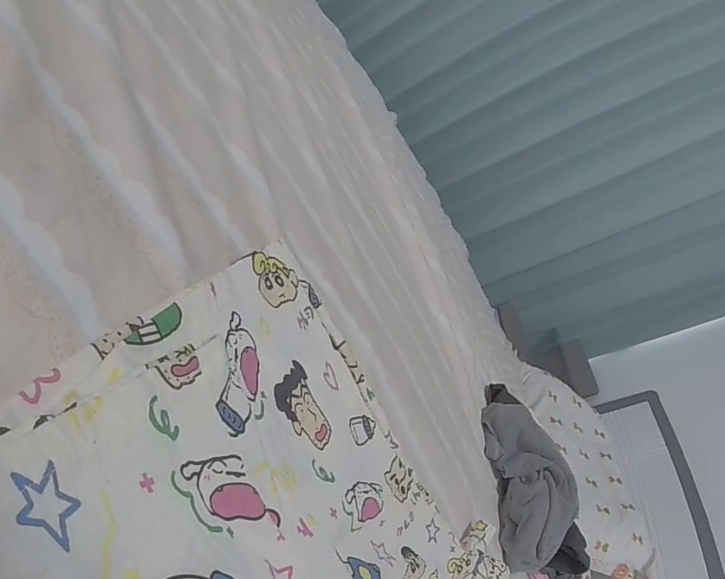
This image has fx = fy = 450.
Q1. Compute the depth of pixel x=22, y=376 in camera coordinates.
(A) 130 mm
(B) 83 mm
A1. A

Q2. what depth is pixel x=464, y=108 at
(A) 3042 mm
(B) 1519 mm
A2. B

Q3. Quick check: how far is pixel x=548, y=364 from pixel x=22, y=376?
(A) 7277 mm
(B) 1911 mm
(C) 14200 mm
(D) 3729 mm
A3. B

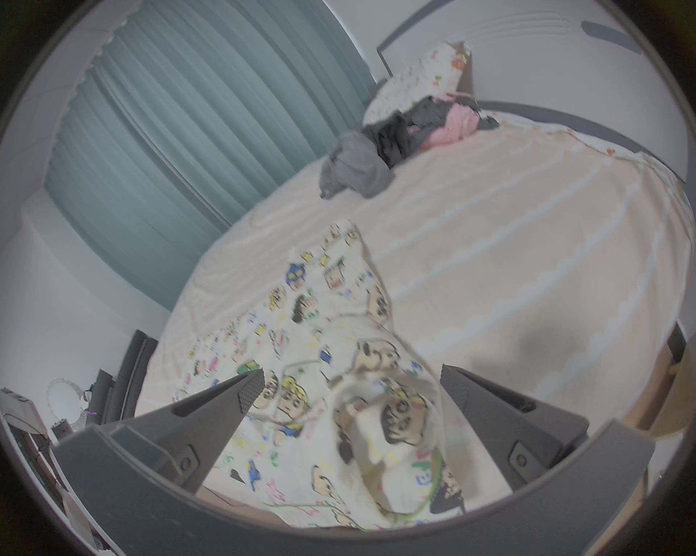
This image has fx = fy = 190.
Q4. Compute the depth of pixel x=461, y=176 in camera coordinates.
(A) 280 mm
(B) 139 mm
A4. A

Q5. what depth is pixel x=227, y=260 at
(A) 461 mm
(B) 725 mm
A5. B

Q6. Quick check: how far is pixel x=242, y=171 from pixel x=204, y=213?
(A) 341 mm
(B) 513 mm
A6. B

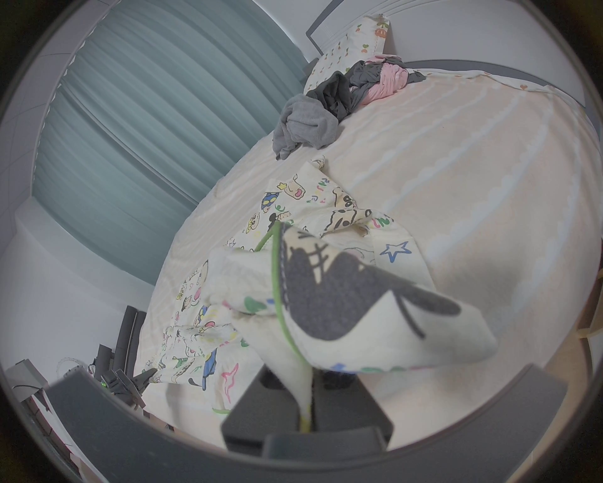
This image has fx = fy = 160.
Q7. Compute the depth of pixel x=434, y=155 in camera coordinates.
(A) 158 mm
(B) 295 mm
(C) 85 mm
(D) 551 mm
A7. A

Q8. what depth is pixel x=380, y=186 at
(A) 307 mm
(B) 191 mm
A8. B

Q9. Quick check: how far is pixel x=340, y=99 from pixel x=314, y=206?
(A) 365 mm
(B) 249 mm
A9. A

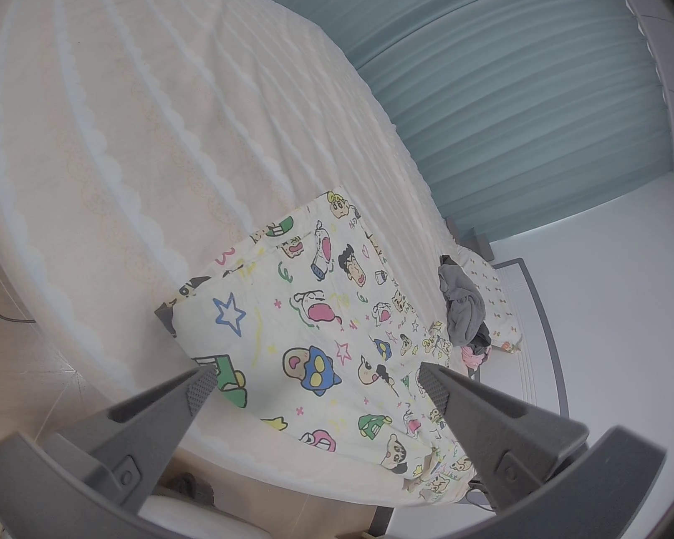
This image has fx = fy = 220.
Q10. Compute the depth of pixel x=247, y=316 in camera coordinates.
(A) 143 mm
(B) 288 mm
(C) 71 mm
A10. A

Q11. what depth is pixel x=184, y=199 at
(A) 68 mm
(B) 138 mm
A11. B

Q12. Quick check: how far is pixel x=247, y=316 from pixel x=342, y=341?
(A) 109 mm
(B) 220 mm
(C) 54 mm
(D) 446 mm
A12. A

